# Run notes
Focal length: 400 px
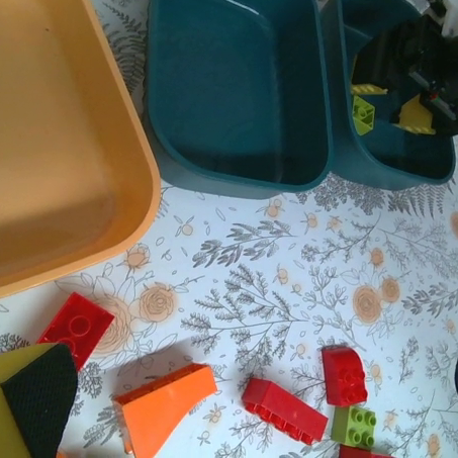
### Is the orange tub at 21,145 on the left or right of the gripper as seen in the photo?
Left

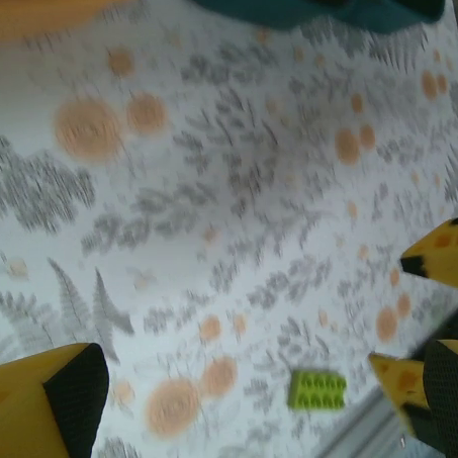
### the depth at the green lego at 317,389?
About 34.9 cm

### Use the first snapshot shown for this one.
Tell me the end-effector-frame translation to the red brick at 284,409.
Right 1.9 cm, then down 19.1 cm, then forward 13.5 cm

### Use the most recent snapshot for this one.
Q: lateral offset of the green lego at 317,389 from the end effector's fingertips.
Right 5.2 cm

